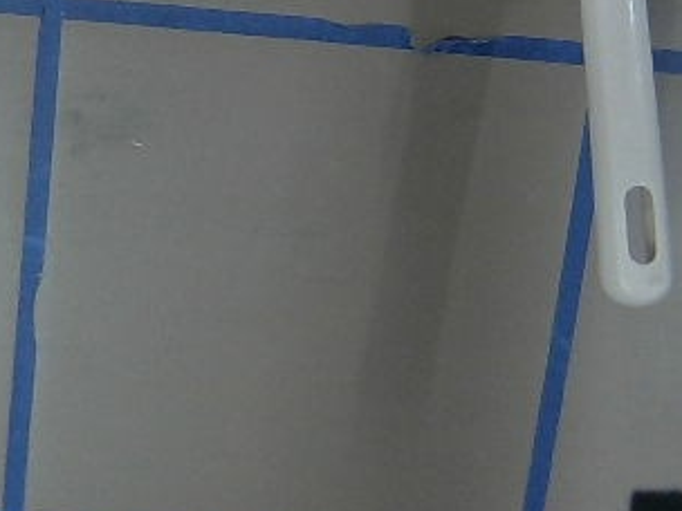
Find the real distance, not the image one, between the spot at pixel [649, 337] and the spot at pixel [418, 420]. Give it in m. I get 0.110 m.
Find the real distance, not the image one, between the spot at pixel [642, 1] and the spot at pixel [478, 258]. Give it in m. I get 0.136 m.
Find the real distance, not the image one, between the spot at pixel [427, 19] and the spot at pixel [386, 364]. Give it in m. I get 0.155 m.
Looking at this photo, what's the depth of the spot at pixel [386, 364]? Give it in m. 0.481 m from the camera.
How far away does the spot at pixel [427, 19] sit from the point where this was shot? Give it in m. Around 0.441 m.
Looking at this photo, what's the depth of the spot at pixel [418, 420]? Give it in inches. Around 19.3 in.
